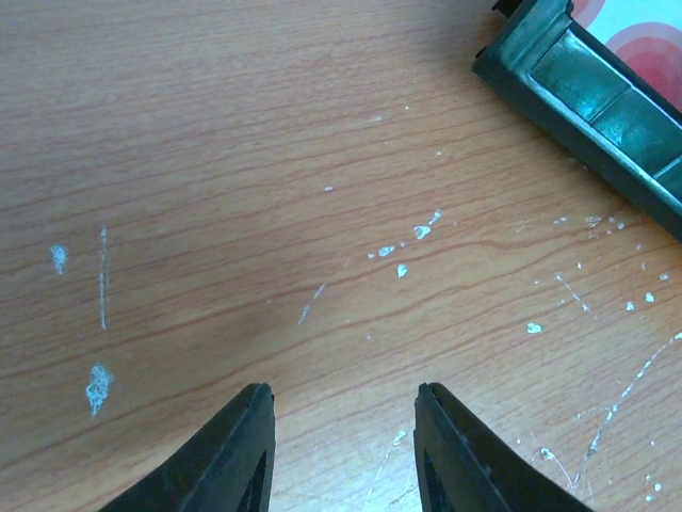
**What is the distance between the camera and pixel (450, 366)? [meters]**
0.149 m

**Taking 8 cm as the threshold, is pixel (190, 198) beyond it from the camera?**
yes

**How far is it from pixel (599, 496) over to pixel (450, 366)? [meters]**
0.082 m

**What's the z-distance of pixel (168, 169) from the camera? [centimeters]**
13.0 cm

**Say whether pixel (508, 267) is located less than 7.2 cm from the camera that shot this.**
no

